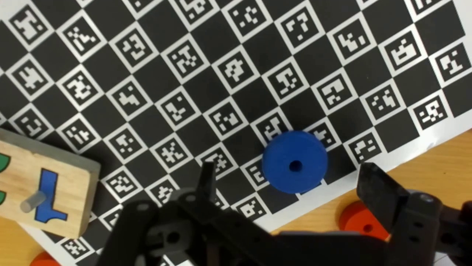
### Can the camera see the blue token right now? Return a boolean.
true

